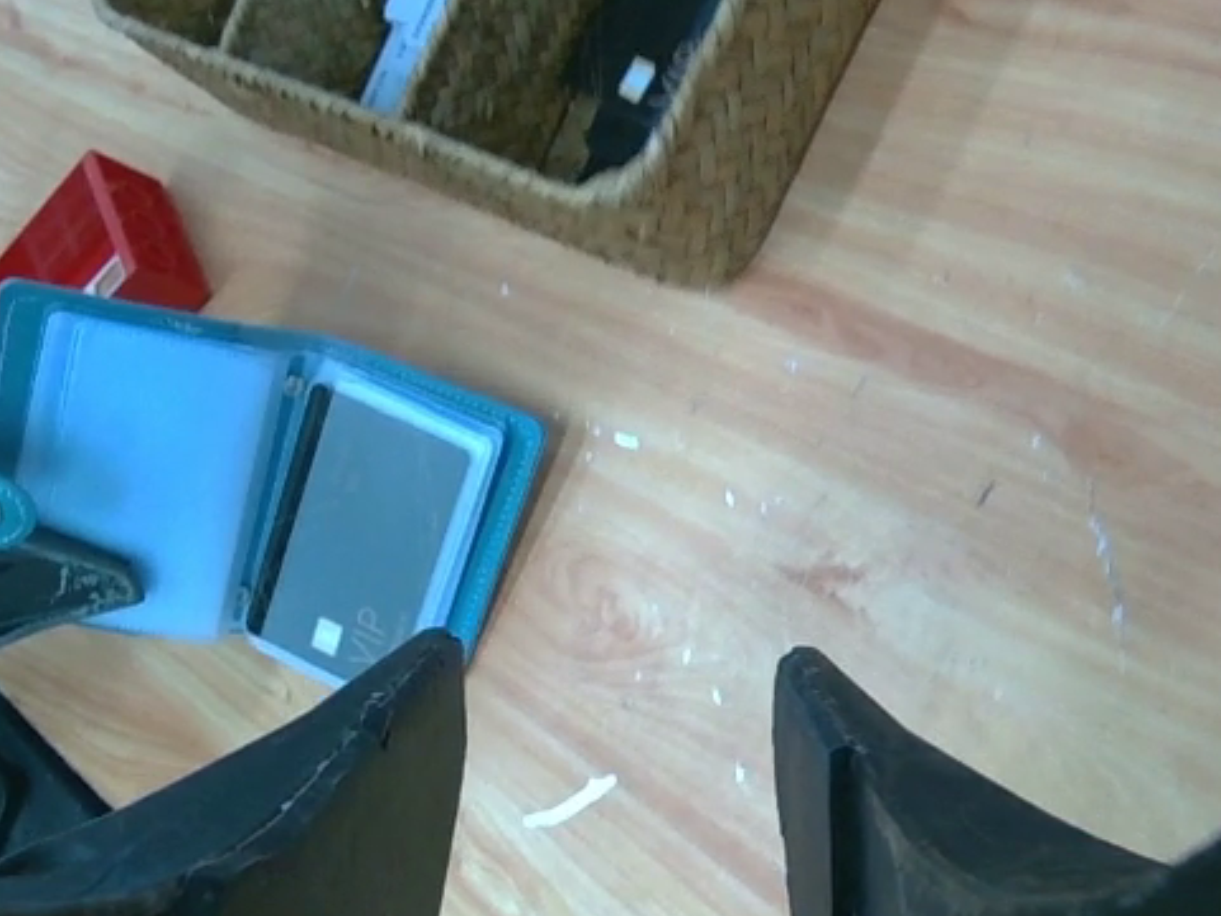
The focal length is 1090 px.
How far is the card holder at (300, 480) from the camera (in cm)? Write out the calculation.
True span ≈ 9.8 cm
Opposite edges: (184, 638), (256, 329)
Apparent span = √((256 − 184)² + (638 − 329)²) = 317 px
Depth = focal length × true span ÷ apparent span = 1090 × 9.8 ÷ 317 = 33.7 cm
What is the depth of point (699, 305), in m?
0.316
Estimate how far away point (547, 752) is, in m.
0.321
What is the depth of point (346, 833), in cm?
9.5
